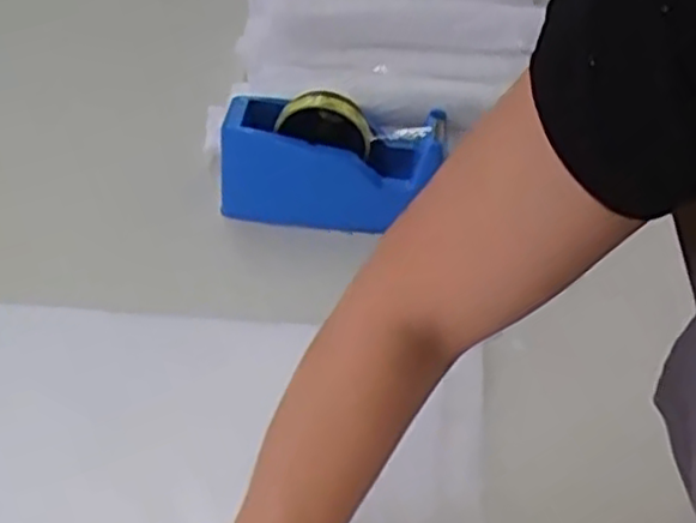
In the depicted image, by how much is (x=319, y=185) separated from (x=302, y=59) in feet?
0.485

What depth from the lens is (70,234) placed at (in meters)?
1.061

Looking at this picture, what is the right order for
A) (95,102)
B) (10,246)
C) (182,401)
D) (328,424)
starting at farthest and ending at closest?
(95,102) > (10,246) > (182,401) > (328,424)

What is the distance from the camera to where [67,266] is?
1069 millimetres

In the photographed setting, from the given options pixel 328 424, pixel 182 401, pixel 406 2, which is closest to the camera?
pixel 328 424

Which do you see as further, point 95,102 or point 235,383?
point 95,102

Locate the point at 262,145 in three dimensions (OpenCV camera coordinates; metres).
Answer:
(-0.077, -0.104, 0.748)

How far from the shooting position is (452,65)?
2.672 ft

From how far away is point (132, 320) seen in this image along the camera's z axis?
0.704m

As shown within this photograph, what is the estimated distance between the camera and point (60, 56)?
162.7 centimetres

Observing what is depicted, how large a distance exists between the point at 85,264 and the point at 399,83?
0.499 m

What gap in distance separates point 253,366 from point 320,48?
0.339 metres

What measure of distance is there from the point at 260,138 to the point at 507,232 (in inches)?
17.79

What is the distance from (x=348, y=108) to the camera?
2.392 ft

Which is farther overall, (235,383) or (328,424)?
(235,383)

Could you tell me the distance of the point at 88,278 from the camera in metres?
1.075

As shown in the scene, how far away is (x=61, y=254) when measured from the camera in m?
1.065

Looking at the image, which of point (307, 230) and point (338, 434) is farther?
point (307, 230)

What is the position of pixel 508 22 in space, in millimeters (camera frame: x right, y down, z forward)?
(158, -235, 818)

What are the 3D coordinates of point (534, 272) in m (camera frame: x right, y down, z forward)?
(0.078, 0.005, 0.347)

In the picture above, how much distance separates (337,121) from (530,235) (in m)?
0.437

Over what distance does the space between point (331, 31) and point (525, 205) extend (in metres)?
0.575

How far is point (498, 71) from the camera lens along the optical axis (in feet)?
2.625
